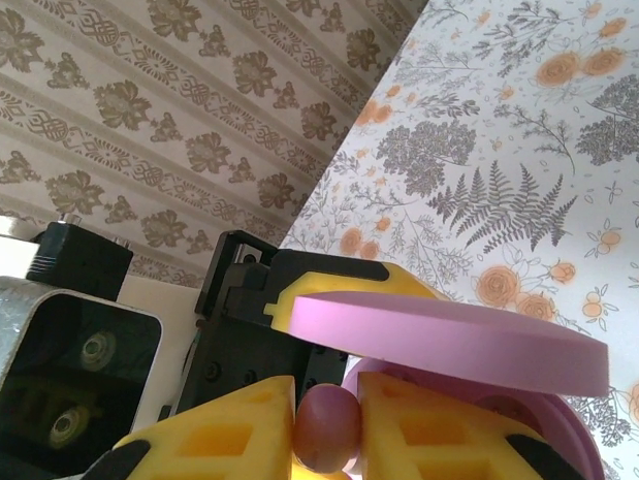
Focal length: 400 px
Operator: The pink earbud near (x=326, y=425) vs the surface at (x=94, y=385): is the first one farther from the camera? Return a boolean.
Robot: false
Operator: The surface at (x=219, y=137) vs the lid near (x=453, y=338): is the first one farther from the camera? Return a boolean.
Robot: true
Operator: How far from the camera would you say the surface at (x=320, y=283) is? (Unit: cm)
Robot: about 12 centimeters
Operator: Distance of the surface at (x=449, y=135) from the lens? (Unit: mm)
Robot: about 491 millimeters
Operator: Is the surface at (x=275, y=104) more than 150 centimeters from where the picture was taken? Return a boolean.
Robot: false
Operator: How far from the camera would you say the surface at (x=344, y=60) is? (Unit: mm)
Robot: about 676 millimeters
